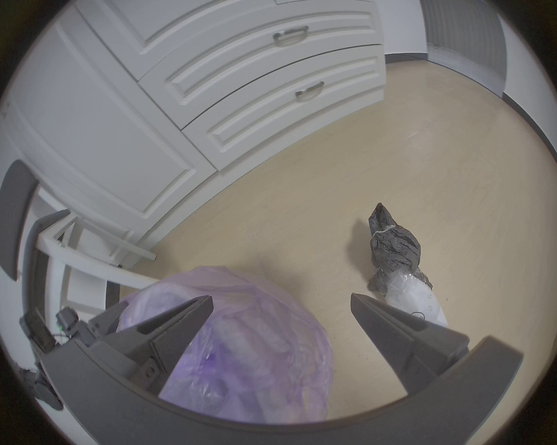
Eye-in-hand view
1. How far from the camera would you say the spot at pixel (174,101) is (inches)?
Approximately 10.5in
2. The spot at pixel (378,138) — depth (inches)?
Approximately 15.8in
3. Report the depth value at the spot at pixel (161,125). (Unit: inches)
Approximately 11.6in
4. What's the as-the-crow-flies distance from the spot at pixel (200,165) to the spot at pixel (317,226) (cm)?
Approximately 40.7cm
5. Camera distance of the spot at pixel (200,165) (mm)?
Approximately 441mm
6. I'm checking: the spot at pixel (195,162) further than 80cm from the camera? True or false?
False
